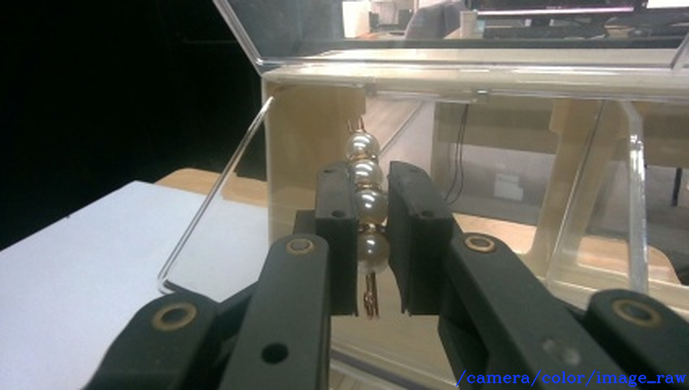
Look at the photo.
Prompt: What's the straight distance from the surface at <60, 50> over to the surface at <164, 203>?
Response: approx. 0.764 m

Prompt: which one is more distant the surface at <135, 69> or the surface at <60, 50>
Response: the surface at <135, 69>

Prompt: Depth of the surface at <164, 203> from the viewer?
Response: approx. 0.566 m

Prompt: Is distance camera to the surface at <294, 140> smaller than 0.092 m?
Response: no

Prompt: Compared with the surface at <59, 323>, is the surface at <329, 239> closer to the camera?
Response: yes

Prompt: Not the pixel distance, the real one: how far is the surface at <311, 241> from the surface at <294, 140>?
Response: approx. 0.106 m

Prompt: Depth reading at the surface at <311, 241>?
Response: approx. 0.076 m

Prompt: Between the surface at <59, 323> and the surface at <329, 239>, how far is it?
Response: approx. 0.429 m

